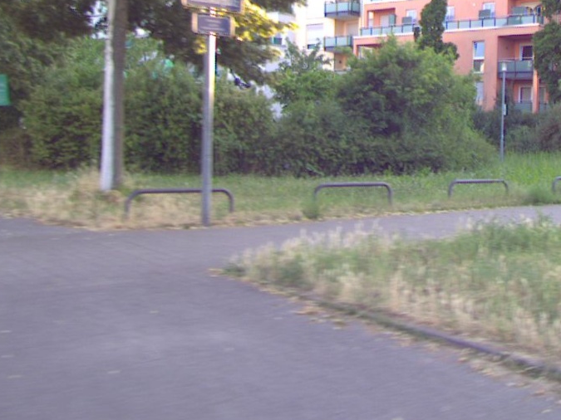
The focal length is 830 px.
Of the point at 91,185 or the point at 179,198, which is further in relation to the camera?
the point at 179,198

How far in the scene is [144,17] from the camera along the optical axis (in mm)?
14249

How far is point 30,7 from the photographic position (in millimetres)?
14524

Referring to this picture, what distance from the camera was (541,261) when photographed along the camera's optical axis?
742 cm

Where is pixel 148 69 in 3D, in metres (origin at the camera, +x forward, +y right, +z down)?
(20.36, -3.19, -3.31)

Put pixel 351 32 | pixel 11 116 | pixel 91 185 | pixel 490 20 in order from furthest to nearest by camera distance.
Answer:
pixel 351 32 → pixel 490 20 → pixel 11 116 → pixel 91 185

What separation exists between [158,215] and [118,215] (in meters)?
0.55

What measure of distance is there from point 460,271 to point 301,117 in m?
13.8

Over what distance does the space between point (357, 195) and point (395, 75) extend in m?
6.73

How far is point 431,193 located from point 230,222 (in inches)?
202

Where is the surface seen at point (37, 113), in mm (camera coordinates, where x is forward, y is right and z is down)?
(21686, -6130, -2411)

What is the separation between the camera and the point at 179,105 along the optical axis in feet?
66.0

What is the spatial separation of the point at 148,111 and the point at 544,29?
32.4 m

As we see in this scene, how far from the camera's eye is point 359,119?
2071 centimetres

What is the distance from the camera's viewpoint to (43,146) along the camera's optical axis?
2165 centimetres

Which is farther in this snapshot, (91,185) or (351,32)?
(351,32)

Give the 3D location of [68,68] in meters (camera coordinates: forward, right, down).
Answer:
(24.90, -6.21, -4.05)

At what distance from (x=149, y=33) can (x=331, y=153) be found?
22.3 feet

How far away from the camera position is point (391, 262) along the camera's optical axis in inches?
299

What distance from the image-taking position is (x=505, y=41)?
5577 cm

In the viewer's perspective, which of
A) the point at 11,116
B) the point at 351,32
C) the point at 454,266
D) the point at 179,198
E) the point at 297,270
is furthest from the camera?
the point at 351,32

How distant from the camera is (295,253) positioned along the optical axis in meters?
7.33

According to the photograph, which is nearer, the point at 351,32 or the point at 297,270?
the point at 297,270
